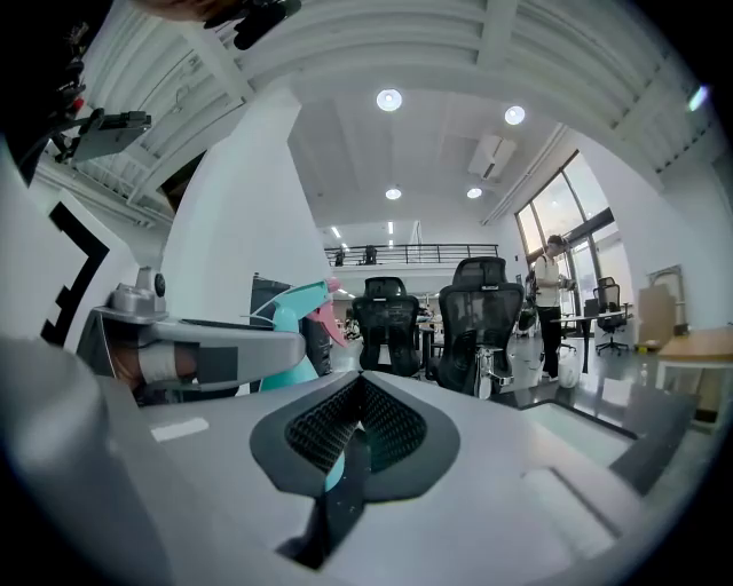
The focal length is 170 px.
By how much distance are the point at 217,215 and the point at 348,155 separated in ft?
17.605

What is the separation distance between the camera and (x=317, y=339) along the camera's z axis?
167.4 centimetres

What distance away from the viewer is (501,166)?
11.450 feet

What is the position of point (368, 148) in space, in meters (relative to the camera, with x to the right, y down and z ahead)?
(0.047, -3.906, 4.060)

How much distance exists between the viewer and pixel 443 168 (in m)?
4.381

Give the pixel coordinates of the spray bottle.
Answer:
(288, 311)

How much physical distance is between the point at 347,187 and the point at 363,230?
1.898 meters

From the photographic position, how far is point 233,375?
7.9cm

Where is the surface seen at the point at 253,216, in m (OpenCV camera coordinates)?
(-0.509, -0.320, 0.667)

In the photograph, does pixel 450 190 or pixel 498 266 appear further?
pixel 450 190

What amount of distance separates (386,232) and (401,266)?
1.929 meters

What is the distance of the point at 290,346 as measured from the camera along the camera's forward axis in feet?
0.377

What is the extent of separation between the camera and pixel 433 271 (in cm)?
573.5

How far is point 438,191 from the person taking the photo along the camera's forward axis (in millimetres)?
5384

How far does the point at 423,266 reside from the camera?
18.977 feet

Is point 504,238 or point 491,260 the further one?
point 504,238

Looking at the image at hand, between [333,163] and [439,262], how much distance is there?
4.965 m

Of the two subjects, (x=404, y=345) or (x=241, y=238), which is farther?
(x=404, y=345)
